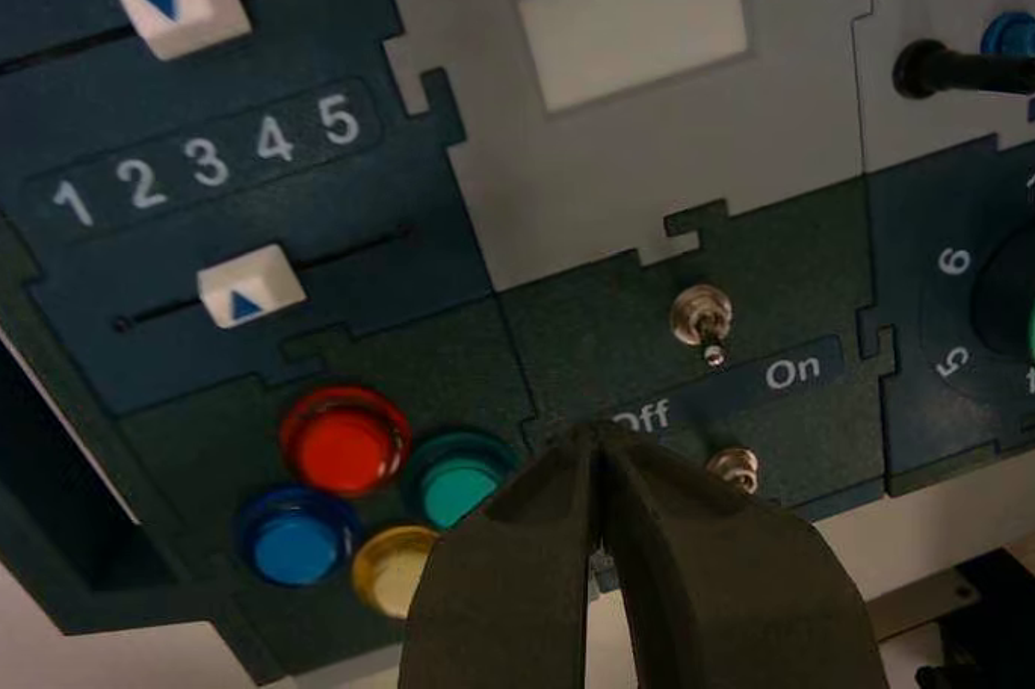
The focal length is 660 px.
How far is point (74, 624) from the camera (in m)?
0.182
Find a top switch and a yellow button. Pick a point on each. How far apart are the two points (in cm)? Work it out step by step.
Top switch: at (183, 5), depth: about 11.7 cm
Yellow button: at (392, 556), depth: about 18.4 cm
Gap across the image: about 12.5 cm
Depth gap = 18.4 - 11.7 = 6.7 cm
Distance = sqrt(gap across the image^2 + depth gap^2) = sqrt(12.5^2 + 6.7^2) = 14.2 cm
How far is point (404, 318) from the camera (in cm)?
16.3
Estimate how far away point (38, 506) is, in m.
0.171
